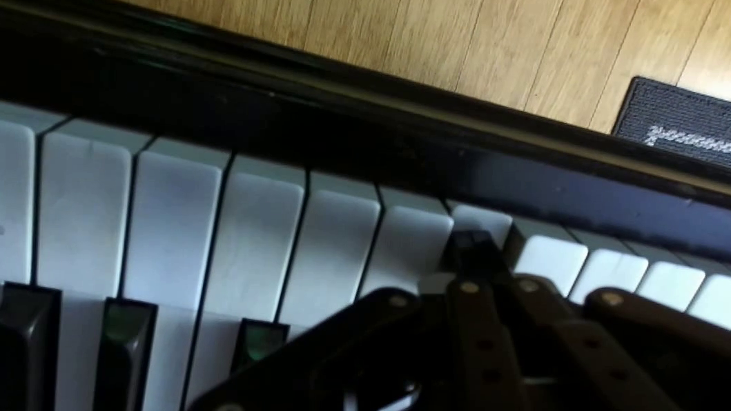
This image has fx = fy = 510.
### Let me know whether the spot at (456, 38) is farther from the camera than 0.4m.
yes

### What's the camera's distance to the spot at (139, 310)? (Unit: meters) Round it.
Its depth is about 0.15m.

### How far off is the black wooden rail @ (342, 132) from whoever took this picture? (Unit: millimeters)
Roughly 159mm.

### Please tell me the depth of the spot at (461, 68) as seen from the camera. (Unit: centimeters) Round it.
Somewhere near 89cm.

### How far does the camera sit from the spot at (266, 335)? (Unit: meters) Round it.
It's about 0.16m away.

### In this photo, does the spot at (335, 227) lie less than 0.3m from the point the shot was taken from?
yes

